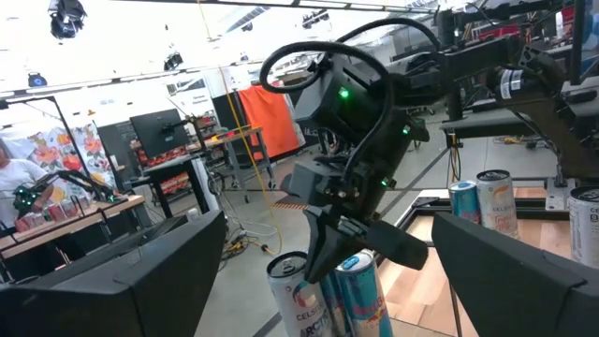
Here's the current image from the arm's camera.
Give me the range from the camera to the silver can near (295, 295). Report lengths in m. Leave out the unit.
0.346
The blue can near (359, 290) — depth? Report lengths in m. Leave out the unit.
0.356
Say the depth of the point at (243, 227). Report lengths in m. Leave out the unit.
3.412
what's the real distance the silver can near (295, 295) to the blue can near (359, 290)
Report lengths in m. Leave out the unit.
0.076
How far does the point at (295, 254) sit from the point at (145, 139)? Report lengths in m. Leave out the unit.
2.855
